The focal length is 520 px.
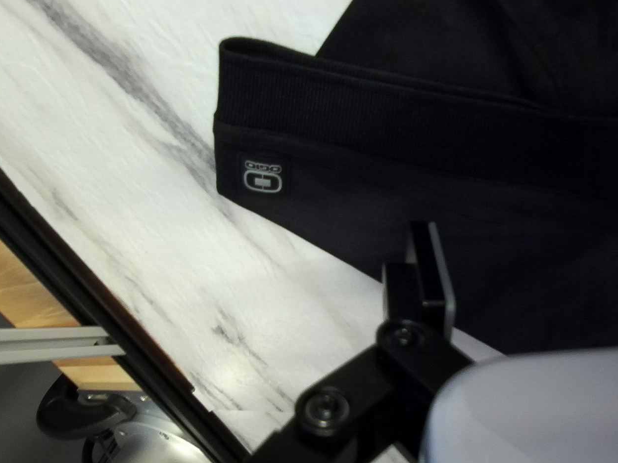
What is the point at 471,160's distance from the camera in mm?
174

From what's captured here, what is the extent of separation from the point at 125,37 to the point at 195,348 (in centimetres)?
20.5

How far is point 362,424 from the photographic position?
0.10 m

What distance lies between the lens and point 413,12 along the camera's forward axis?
15.5cm

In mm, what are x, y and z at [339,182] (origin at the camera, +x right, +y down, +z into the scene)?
(12, -19, 205)

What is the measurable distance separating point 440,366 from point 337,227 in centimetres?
12.7

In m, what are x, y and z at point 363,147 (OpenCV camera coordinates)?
(0.020, -0.031, 0.190)

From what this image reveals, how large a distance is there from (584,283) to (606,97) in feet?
0.21

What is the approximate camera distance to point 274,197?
22.4 cm

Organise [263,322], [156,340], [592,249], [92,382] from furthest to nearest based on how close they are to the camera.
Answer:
[92,382]
[156,340]
[263,322]
[592,249]

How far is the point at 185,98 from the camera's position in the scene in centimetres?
21.9

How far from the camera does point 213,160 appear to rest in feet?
0.77

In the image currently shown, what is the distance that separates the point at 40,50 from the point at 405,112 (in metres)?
0.16

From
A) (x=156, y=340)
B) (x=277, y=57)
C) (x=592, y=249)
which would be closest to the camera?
(x=592, y=249)

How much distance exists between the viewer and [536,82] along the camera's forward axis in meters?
0.15

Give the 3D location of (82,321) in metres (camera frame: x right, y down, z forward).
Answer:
(-0.147, 0.059, 0.359)

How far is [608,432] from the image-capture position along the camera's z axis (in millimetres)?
64

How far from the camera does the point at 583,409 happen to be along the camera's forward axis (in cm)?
6.7

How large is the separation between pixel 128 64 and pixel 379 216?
0.390 ft

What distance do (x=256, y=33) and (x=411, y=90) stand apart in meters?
0.06

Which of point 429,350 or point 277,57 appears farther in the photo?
point 277,57

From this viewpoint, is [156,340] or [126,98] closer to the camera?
[126,98]

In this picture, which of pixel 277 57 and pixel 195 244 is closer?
pixel 277 57
